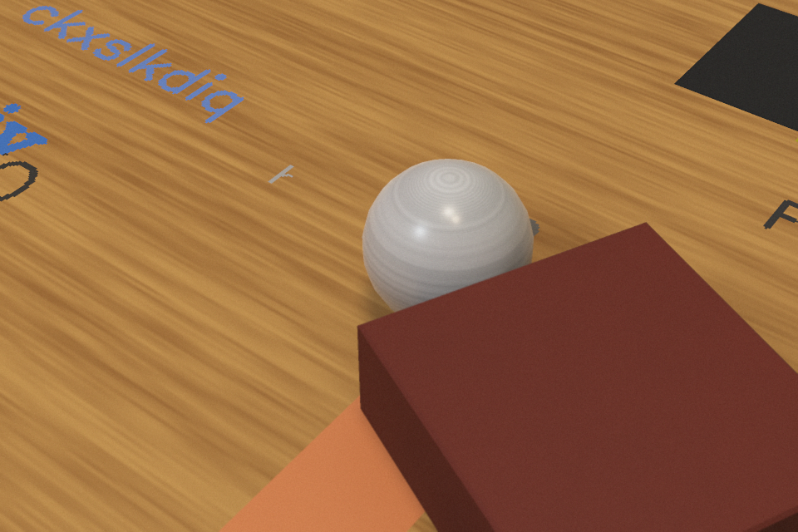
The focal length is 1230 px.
point [623, 386] camera range: 10 inches
point [791, 483] observed depth: 9 inches
point [458, 320] z distance from camera: 10 inches
the ball at pixel [443, 231] z-depth: 11 inches
point [407, 259] observed depth: 11 inches
distance camera to point [468, 175]: 11 inches
